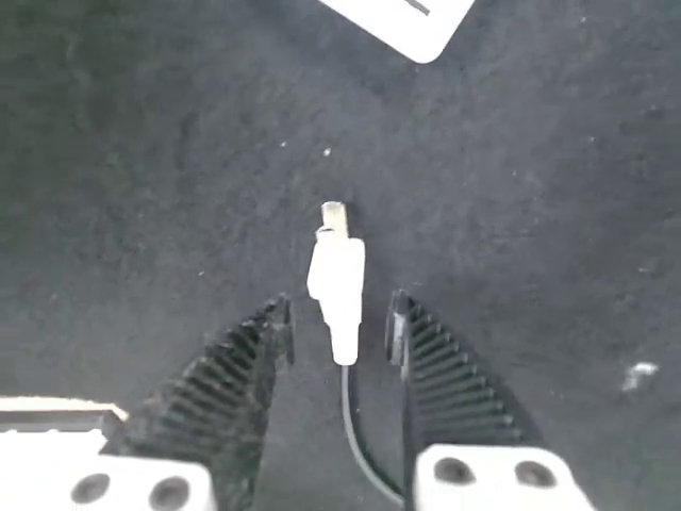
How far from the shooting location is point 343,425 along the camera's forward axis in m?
0.170

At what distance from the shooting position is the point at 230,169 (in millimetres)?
132

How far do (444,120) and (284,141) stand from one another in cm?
4.2

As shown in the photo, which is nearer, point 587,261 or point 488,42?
point 488,42

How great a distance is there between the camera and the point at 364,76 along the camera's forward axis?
0.121m

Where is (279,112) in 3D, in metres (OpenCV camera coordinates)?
(-0.014, -0.035, 0.125)

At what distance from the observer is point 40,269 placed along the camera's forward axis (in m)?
0.144

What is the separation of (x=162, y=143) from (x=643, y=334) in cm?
15.6

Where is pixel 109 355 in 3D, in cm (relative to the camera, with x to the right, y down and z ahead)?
(-7.3, 3.4, 15.7)

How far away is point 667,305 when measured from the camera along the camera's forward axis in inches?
5.87

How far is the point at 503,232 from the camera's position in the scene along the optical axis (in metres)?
0.139

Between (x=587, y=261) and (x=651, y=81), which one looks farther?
(x=587, y=261)

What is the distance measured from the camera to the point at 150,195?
13.5 centimetres

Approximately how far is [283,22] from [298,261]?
6.4 centimetres

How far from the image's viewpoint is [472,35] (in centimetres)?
11.8

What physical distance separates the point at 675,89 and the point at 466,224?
0.201ft

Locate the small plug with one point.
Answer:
(338, 279)
